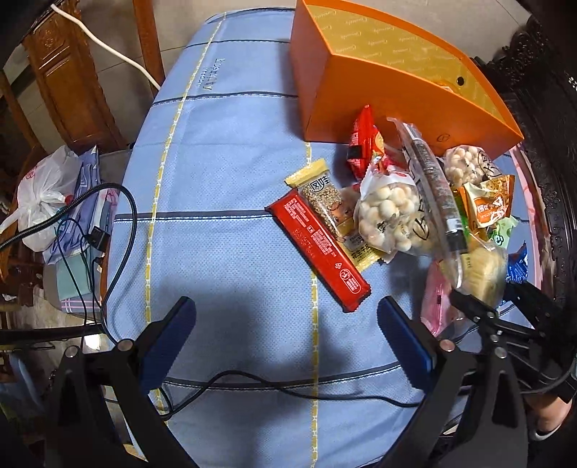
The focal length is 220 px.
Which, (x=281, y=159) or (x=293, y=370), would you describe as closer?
(x=293, y=370)

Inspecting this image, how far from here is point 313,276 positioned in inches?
7.75

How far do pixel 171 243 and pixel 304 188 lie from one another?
137mm

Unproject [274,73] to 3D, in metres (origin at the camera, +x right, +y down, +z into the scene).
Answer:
(-0.016, -0.231, 0.250)

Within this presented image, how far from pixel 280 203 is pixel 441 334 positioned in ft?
0.773

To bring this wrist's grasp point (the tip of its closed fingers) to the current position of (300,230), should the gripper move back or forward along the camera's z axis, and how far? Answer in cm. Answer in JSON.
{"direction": "forward", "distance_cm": 6.1}

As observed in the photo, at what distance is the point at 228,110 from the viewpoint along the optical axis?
0.744 ft

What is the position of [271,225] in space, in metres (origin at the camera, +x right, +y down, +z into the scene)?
(-0.013, -0.010, 0.203)

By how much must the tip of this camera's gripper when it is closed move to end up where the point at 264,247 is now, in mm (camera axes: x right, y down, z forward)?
(-19, -25, 67)

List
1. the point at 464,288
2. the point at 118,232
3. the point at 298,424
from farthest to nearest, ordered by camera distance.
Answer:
the point at 118,232
the point at 298,424
the point at 464,288

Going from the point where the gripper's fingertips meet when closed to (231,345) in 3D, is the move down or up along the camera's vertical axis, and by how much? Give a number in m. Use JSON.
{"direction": "down", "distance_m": 0.062}

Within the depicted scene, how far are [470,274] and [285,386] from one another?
0.185 m

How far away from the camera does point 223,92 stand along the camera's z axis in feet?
0.766

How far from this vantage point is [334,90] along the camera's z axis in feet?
0.500

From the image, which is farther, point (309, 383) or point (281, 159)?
point (281, 159)

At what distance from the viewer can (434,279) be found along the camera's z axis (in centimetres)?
17.6

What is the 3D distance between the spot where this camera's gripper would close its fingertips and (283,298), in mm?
62

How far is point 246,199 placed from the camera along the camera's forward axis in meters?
0.205

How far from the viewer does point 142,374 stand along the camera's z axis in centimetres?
5.3

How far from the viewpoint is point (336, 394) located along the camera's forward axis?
0.173 meters

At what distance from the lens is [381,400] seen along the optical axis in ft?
0.567

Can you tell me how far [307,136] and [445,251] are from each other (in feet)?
0.571

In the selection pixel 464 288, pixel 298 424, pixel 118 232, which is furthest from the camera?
pixel 118 232

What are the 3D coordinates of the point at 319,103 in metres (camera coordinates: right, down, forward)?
(0.030, -0.119, 0.169)

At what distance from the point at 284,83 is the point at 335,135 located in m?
0.115

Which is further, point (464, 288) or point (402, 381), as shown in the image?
point (402, 381)

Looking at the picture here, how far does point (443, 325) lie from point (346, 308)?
0.101 m
